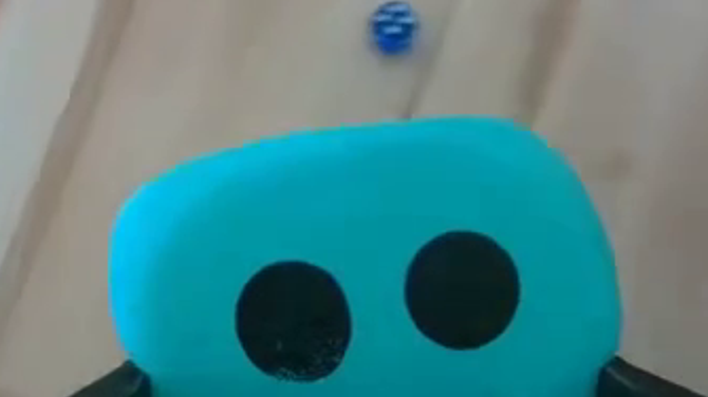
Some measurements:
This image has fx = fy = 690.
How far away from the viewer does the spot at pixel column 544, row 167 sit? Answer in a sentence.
In this image, the depth of the spot at pixel column 544, row 167 is roughly 4.2 inches.
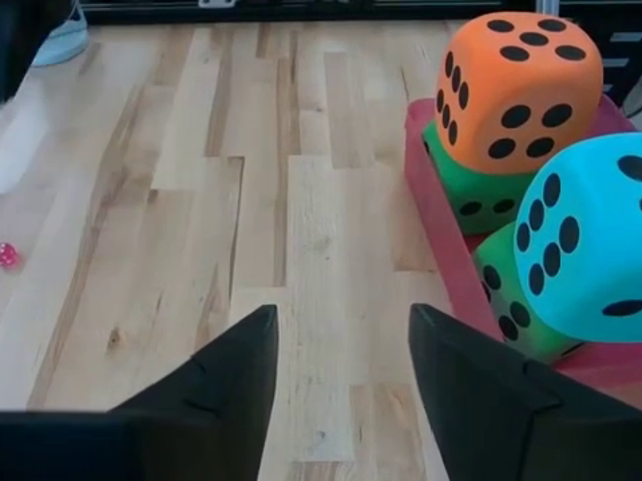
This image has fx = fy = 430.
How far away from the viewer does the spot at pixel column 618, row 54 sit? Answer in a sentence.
In this image, the depth of the spot at pixel column 618, row 54 is roughly 25.8 inches.
